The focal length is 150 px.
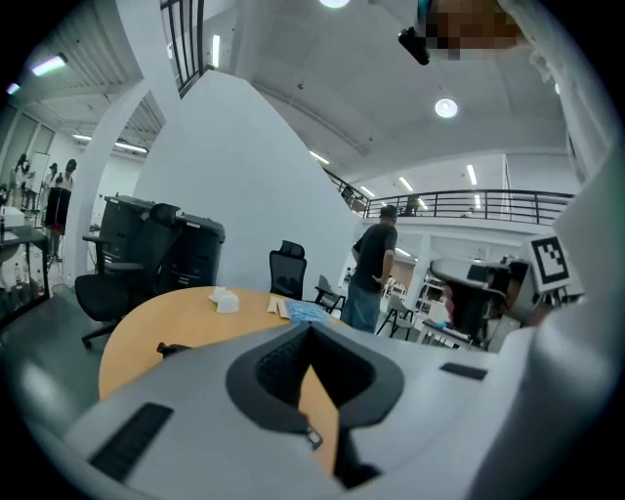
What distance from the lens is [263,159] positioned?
1.993m

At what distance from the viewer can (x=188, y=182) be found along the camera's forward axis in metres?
1.557

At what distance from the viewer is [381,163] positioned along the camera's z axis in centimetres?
464.1

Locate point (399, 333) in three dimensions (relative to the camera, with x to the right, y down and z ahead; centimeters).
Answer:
(138.3, 131.8, 189.7)

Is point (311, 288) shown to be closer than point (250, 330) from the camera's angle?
No

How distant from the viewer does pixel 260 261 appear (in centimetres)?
221.3

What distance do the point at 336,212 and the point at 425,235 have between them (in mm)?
2369

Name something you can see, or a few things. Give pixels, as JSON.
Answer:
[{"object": "table", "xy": [146, 332]}]

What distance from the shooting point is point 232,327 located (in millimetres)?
459

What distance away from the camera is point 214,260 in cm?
138.8

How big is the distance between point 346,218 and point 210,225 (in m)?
2.444

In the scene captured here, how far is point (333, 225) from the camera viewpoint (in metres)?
2.826

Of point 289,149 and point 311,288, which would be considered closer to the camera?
point 289,149

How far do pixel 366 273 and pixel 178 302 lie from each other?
4.545 feet

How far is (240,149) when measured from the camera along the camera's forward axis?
1807mm

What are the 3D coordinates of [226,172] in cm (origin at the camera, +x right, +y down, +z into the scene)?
(-118.9, -107.6, 177.5)

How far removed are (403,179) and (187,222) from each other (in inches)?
248.98

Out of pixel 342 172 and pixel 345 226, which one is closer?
pixel 345 226
